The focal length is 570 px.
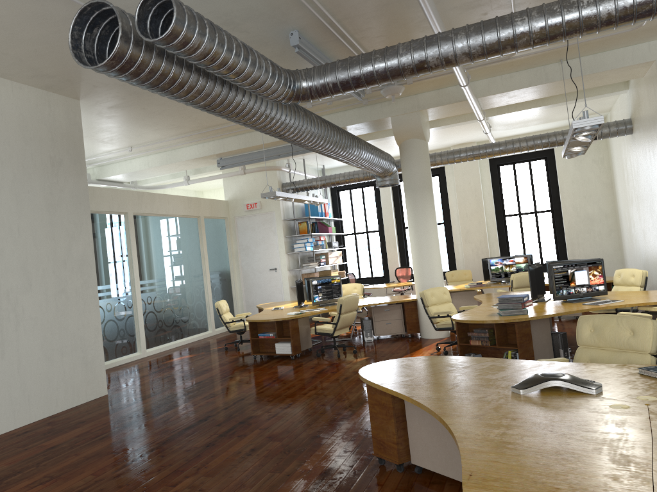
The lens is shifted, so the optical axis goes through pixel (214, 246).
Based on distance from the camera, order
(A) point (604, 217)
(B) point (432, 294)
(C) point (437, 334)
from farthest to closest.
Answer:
(A) point (604, 217) > (C) point (437, 334) > (B) point (432, 294)

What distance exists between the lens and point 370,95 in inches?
394

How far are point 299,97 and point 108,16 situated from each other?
2.24m

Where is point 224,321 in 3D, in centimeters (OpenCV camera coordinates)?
(19, 151, 1141)

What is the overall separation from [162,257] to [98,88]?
5387mm

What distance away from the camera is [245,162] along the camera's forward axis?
12.5m

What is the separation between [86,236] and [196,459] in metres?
4.23

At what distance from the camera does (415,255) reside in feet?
34.8

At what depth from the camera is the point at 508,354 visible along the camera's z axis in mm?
6995

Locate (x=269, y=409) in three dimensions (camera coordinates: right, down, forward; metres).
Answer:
(0.63, 1.92, 6.65)

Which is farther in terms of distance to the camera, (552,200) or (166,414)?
(552,200)

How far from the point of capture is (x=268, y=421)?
6.15 meters

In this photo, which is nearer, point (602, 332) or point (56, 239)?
point (602, 332)

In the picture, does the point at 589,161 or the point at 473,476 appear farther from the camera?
the point at 589,161

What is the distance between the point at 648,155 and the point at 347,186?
8.85 m

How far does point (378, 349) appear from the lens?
9894mm

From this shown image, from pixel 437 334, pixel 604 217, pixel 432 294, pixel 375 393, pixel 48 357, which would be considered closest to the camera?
pixel 375 393

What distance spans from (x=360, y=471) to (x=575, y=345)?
584 centimetres

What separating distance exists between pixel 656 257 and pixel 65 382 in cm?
1044

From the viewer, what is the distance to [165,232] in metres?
13.1

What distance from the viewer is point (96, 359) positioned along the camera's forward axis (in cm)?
833

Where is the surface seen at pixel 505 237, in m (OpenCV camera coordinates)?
(8.19, -0.23, 16.01)

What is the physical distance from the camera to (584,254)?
14.8 m
